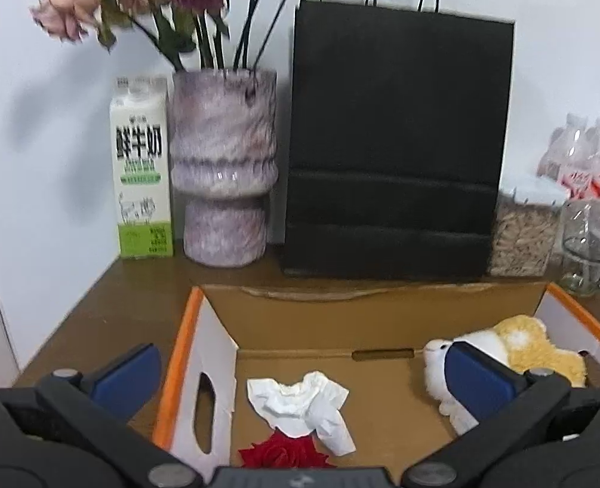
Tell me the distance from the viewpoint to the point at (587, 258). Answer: The distance between the lens and the point at (587, 258) is 50.1 cm.
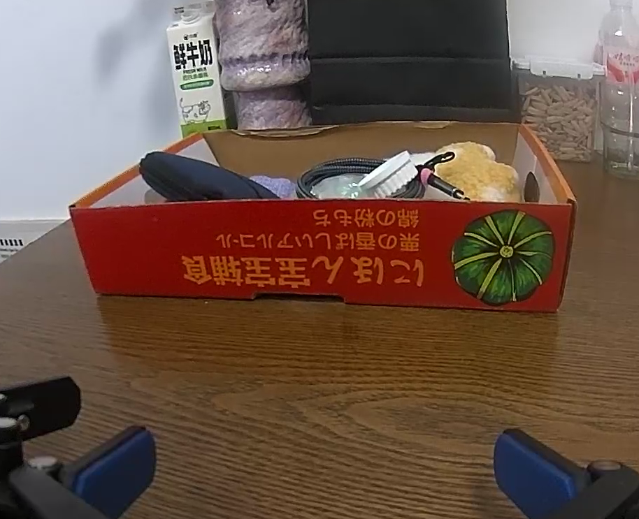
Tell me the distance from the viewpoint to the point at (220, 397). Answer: The distance between the lens and the point at (220, 397) is 25.0 cm.
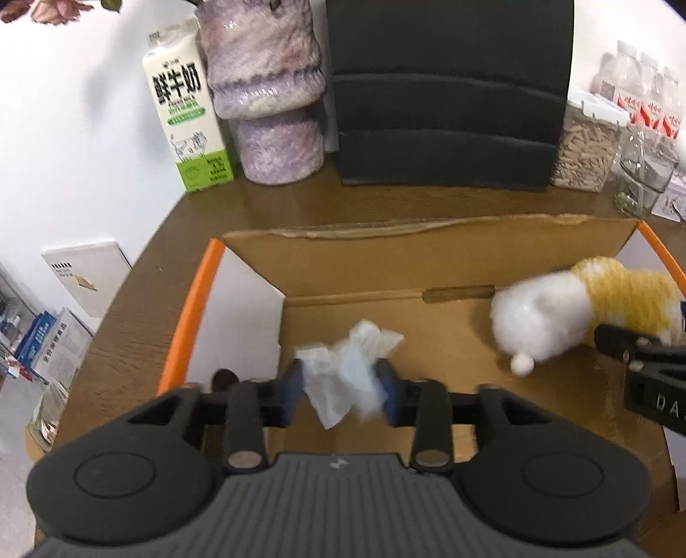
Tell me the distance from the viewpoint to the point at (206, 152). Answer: The distance between the lens and the point at (206, 152) is 36.0 cm.
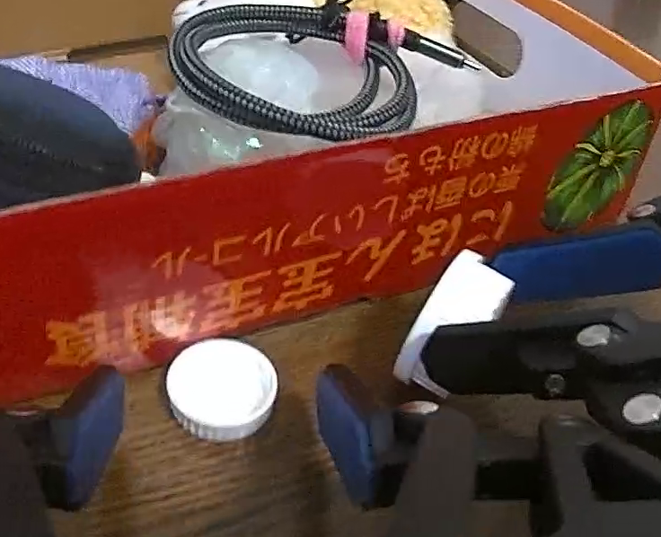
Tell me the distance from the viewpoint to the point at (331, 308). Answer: The distance between the lens and the point at (331, 308) is 21.9 cm.
